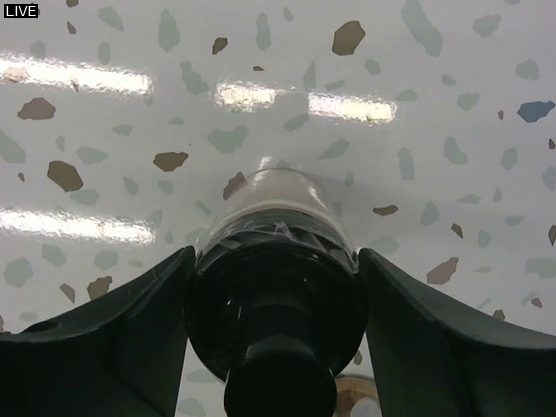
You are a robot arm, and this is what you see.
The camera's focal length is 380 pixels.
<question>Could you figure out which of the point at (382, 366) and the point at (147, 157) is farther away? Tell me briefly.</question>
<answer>The point at (147, 157) is more distant.</answer>
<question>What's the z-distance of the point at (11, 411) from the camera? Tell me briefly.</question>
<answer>5.4 cm.</answer>
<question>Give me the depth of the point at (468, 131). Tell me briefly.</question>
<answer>20.7 cm.</answer>
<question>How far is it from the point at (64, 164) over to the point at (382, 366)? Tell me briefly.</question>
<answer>About 19.7 cm.</answer>
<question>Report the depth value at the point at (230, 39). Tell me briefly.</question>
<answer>19.7 cm, roughly.</answer>
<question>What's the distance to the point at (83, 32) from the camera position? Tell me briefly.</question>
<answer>The point at (83, 32) sits about 19.7 cm away.</answer>
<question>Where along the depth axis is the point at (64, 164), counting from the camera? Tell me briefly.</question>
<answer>Its depth is about 21.3 cm.</answer>
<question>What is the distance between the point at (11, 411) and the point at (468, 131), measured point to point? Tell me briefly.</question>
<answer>My estimate is 22.2 cm.</answer>
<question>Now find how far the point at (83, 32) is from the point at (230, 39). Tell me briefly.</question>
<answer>approx 7.7 cm</answer>
